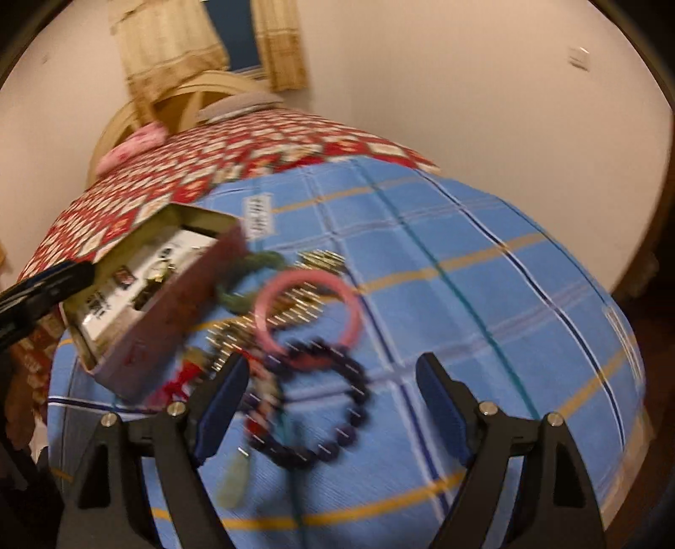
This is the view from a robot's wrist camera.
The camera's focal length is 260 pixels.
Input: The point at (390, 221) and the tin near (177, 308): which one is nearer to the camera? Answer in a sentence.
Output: The tin near (177, 308) is in front.
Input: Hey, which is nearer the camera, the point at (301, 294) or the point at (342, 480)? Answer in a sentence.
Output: The point at (342, 480) is closer.
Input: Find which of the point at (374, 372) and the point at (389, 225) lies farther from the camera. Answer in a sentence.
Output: The point at (389, 225) is further.
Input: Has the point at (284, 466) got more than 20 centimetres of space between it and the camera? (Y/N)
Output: N
